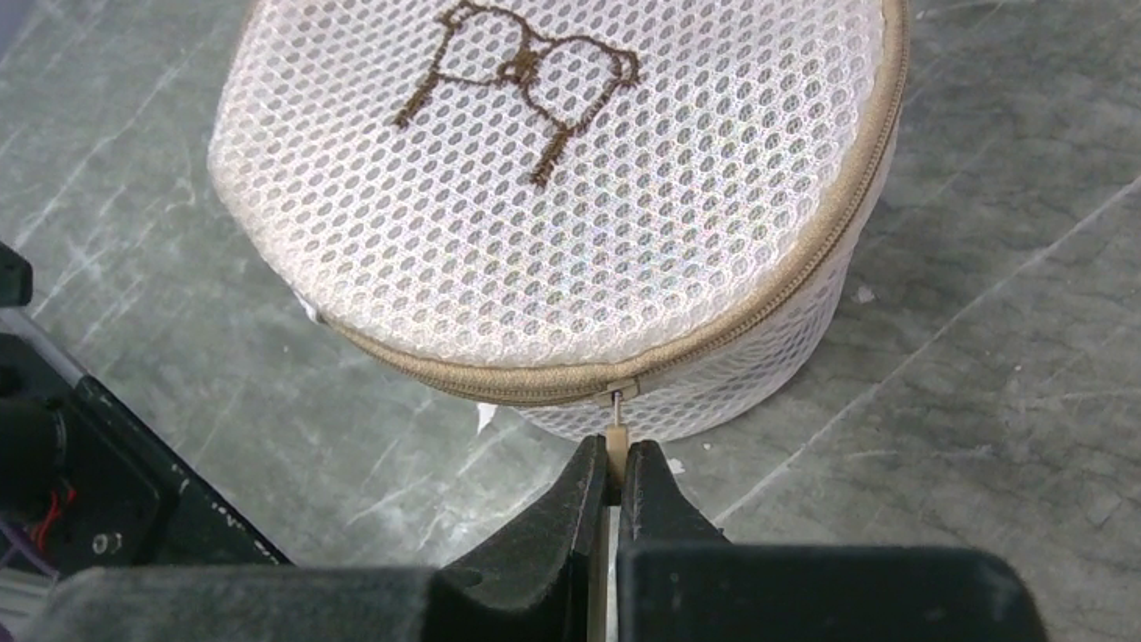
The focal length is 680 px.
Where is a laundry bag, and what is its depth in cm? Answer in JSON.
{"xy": [548, 188], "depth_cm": 14.8}
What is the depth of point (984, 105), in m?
0.240
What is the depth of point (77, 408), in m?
0.376
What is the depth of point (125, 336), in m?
0.386
